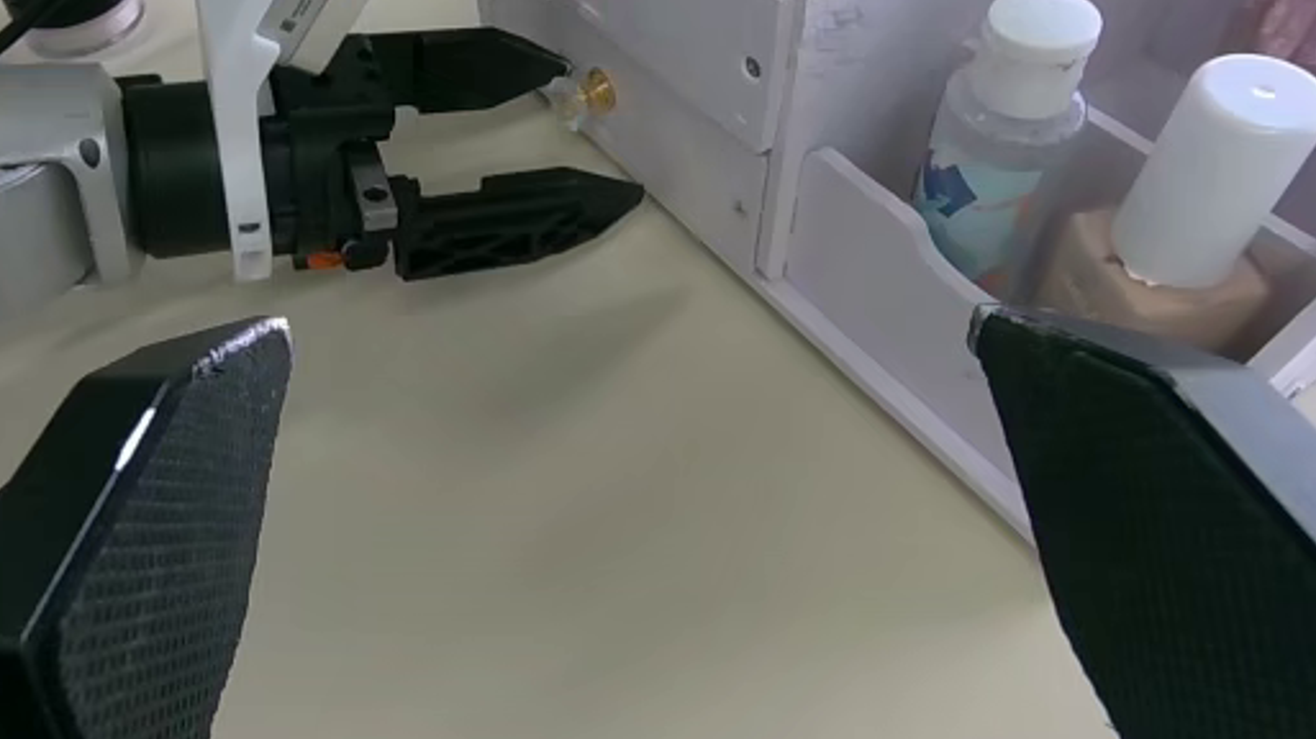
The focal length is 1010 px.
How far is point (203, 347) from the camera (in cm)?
8.2
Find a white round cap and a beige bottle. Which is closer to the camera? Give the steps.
White round cap: pixel (1250, 114), depth ≈ 18.5 cm
Beige bottle: pixel (1160, 263), depth ≈ 20.9 cm
Depths: 18.5 < 20.9
Closer: white round cap
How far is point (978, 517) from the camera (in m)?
0.253
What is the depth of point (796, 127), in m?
0.255
